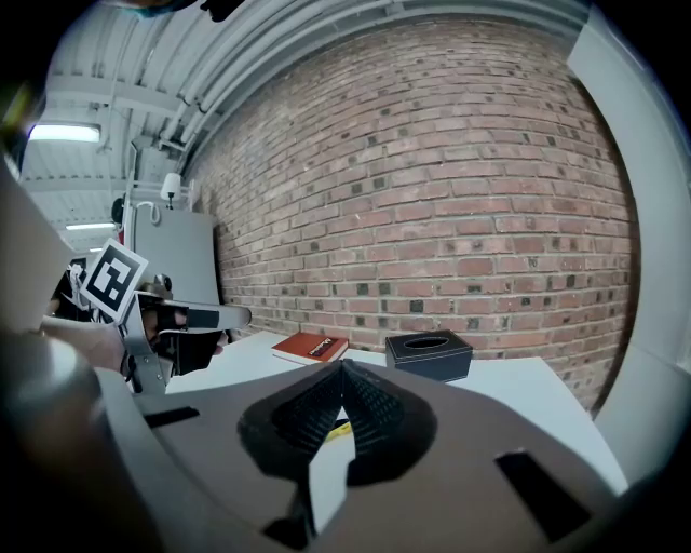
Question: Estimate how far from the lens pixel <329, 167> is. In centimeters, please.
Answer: approximately 54.9 cm

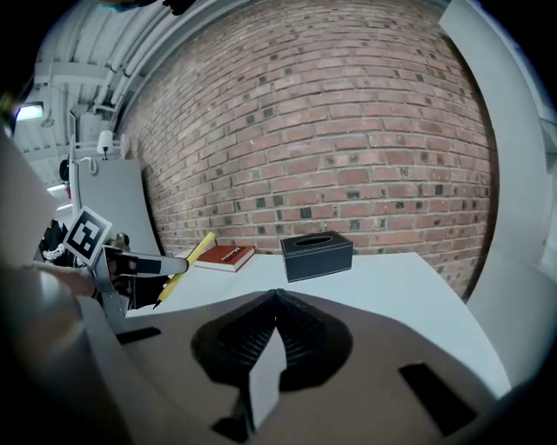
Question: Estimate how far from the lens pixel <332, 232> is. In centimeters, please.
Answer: approximately 43.4 cm

